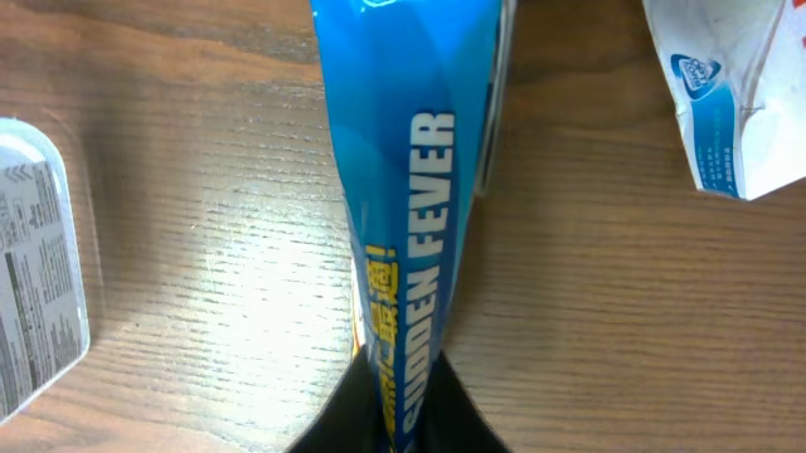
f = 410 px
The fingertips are 3.1 inches off the work surface.
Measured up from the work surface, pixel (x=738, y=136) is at 1.2 inches.
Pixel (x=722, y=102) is 1.0 inches above the work surface.
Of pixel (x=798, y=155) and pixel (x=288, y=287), pixel (x=798, y=155) is higher.
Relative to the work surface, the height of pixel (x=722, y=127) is 1.0 inches.
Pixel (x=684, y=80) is 0.6 inches above the work surface.
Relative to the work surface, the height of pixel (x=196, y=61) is 0.0 inches.
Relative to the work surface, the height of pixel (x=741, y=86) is 1.2 inches.
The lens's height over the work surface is 6.3 inches.
